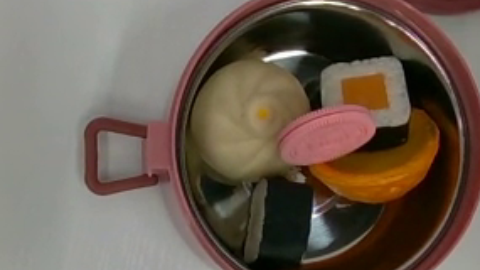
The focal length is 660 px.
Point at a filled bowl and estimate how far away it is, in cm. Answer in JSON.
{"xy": [374, 248], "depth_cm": 32.8}
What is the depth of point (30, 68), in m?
0.337
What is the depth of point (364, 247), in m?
0.336
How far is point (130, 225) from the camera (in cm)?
34.2
